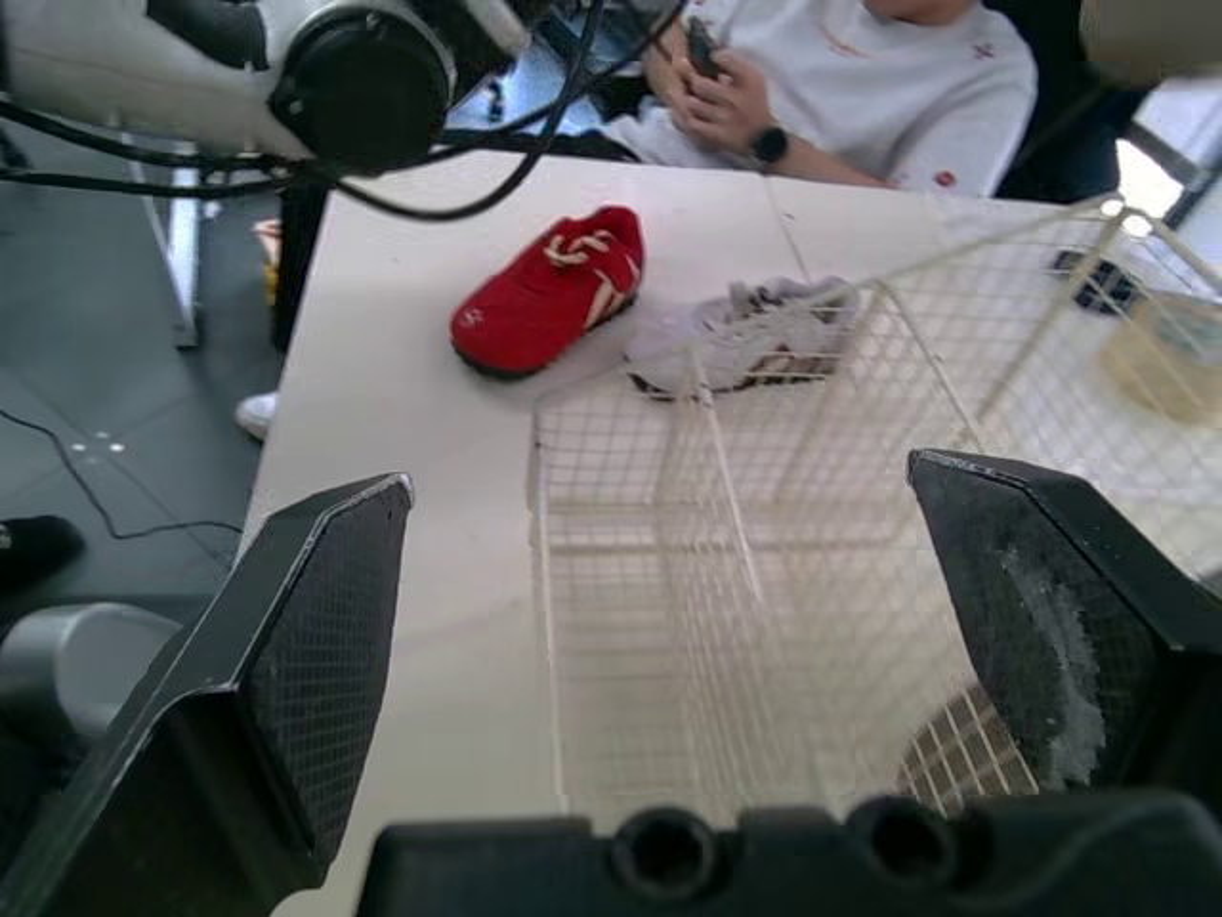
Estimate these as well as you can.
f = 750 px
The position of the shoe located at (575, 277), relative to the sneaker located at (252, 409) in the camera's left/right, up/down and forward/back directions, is 58.1 centimetres to the right, 3.7 centimetres up and 75.4 centimetres back.
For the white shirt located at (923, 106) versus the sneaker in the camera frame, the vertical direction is up.
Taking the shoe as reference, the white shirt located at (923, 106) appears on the right side in the photo.
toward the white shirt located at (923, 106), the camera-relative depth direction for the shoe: farther
